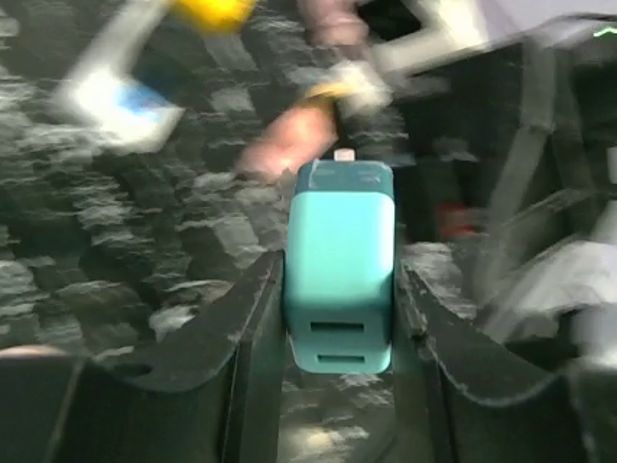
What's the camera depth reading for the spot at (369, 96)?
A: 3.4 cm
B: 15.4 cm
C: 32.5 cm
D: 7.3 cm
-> C
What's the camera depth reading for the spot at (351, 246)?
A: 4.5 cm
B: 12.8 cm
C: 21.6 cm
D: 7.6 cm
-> B
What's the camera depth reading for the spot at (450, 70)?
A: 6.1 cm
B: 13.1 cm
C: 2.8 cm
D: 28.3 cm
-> D
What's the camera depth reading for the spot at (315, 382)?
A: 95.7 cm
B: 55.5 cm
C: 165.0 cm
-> B
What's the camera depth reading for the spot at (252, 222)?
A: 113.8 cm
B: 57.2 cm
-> B
